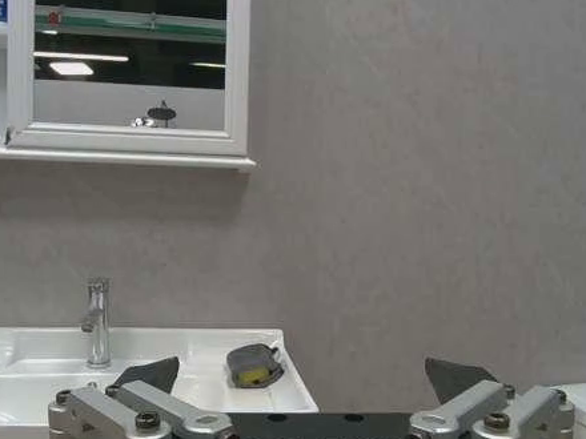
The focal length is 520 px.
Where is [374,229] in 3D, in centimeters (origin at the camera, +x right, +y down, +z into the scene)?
(19.5, 2.6, 125.3)

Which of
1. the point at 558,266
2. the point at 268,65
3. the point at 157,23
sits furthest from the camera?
the point at 558,266

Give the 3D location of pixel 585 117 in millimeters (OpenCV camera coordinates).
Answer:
(736, -255, 1341)

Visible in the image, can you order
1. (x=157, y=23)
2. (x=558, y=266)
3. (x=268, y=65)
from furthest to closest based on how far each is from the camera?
(x=558, y=266)
(x=268, y=65)
(x=157, y=23)

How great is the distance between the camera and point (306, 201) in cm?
122.4

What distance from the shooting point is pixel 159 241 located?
1.167 metres

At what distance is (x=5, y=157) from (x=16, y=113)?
0.292ft

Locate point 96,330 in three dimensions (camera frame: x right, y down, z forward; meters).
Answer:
(-0.411, 0.233, 1.062)

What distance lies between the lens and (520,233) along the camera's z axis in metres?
1.317

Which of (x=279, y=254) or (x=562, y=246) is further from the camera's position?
(x=562, y=246)

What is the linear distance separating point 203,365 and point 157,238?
300mm

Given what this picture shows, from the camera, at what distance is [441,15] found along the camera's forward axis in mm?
1275

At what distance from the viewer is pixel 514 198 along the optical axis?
51.69 inches

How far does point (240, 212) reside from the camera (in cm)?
119.8

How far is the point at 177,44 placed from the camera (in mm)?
1094

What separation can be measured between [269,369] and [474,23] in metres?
0.951

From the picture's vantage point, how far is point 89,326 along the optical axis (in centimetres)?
102.6

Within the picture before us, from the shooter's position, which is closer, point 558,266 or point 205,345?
point 205,345

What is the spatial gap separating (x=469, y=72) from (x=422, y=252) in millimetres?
450

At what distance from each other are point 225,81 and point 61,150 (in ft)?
1.174

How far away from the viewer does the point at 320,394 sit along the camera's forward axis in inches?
48.26

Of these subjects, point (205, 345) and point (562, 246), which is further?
point (562, 246)

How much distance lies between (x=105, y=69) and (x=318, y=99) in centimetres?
47.1
